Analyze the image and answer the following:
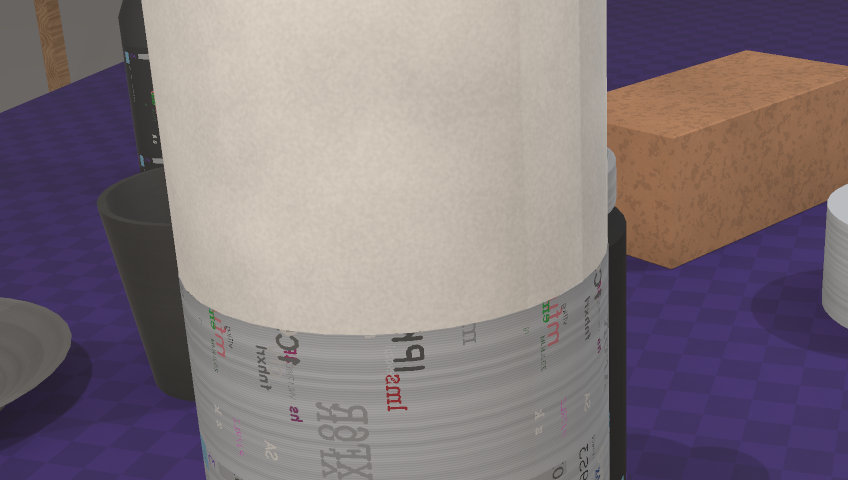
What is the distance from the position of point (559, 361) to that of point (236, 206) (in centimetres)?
6.7

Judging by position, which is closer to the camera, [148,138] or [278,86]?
[278,86]

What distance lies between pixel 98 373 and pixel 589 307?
0.371 meters

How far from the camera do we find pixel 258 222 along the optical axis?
220 millimetres

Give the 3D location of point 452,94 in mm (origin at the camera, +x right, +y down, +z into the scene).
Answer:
(5, -24, 209)

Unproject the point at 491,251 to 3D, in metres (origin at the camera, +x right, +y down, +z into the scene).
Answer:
(0.012, 0.002, 0.221)

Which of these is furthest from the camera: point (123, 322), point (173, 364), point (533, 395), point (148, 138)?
point (148, 138)

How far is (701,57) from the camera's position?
3.474 feet

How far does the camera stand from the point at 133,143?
0.913m

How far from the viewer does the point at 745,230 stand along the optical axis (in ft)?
2.206

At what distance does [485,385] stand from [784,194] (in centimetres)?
49.7

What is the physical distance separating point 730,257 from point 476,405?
0.446m

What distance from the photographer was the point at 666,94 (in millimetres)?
688

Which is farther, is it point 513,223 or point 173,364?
point 173,364

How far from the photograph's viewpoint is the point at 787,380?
0.523 metres

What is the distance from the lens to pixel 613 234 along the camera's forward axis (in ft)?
1.086

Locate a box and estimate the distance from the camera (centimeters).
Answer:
(725, 151), 64.4 centimeters

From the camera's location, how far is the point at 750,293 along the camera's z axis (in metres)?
0.607
